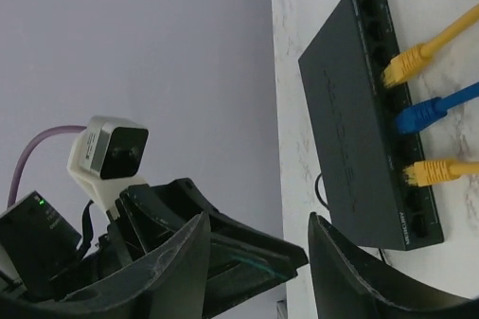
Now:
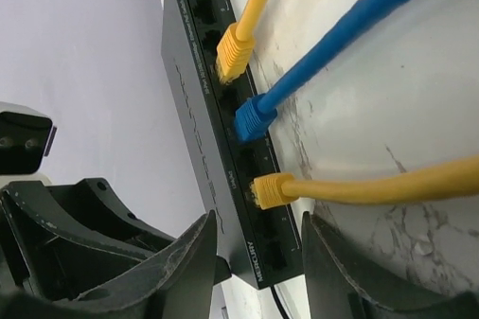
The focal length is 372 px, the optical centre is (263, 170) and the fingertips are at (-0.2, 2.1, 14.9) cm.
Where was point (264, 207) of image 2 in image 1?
[422, 185]
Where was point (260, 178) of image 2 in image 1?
[422, 162]
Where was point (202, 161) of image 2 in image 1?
[339, 151]
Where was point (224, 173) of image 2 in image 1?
[384, 157]
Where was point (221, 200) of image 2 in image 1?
[360, 182]
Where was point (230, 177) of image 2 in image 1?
[389, 161]
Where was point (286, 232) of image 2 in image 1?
[427, 208]
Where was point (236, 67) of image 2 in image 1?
[408, 76]
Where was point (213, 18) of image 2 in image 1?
[379, 37]
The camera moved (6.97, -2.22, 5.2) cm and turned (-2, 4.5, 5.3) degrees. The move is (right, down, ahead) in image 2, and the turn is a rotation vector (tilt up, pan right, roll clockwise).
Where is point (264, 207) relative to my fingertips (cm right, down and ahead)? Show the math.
Match in image 1: (422, 185)
Lens distortion: small
With the camera's turn undone = (422, 185) rotated by (2, -4.5, -5.3) degrees = (389, 159)
Shift in x = 389 - 264 = 125 px
Pixels from centre = 389 - 263 = 126 px
Depth = (focal length · move right - pixels from centre · move ahead) / shift = (372 · 6.97 - 126 · 5.2) / 125 = (2592.84 - 655.2) / 125 = 1937.64 / 125 = 15.5 cm
Right of the camera = (x - centre x) · depth / focal length = (264 - 263) · 15.5 / 372 = 0.0 cm
Down from the camera = (y - centre y) · depth / focal length = (207 - 170) · 15.5 / 372 = 1.5 cm
From the fingertips = (right, down, depth) - fingertips = (0.0, 1.5, 15.5) - (-0.2, 2.1, 14.9) = (0.2, -0.6, 0.6) cm
Would the fingertips close on that exact spot? maybe
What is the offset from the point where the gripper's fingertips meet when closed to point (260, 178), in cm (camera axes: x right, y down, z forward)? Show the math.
Match in image 1: (422, 162)
Lens distortion: small
With the camera's turn undone = (422, 162) rotated by (2, -4.5, -5.3) degrees = (387, 136)
Shift in x = 387 - 260 = 127 px
Pixels from centre = 387 - 263 = 124 px
Depth = (focal length · move right - pixels from centre · move ahead) / shift = (372 · 6.97 - 124 · 5.2) / 127 = (2592.84 - 644.8) / 127 = 1948.04 / 127 = 15.3 cm
Right of the camera = (x - centre x) · depth / focal length = (260 - 263) · 15.3 / 372 = -0.1 cm
Down from the camera = (y - centre y) · depth / focal length = (178 - 170) · 15.3 / 372 = 0.3 cm
From the fingertips = (right, down, depth) - fingertips = (-0.1, 0.3, 15.3) - (-0.2, 2.1, 14.9) = (0.1, -1.8, 0.4) cm
Would the fingertips close on that exact spot? no
